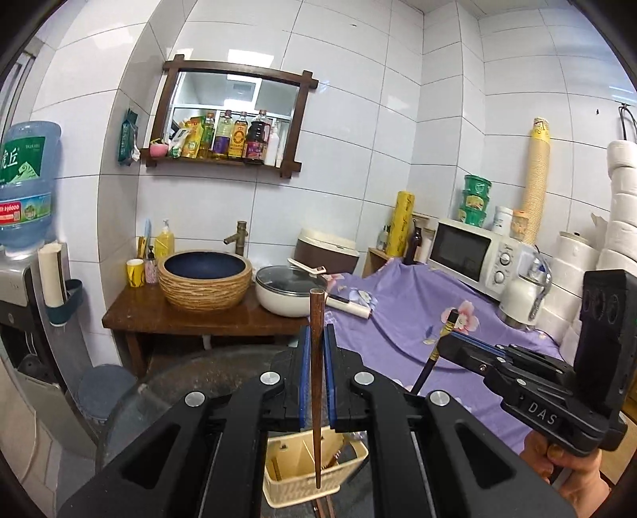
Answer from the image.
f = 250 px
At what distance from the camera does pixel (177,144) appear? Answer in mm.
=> 816 millimeters
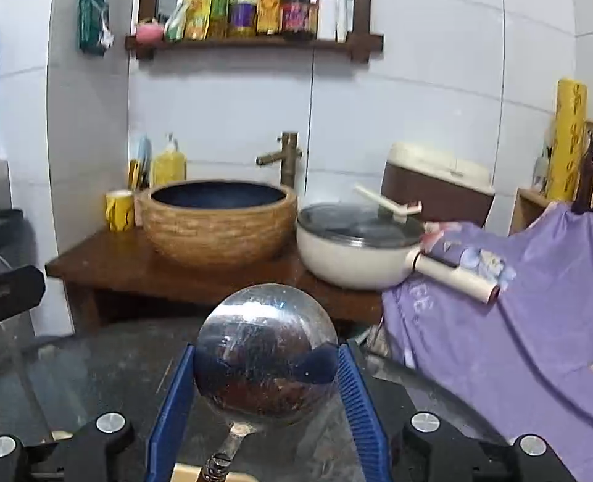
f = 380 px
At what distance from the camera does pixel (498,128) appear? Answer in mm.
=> 1034 millimeters
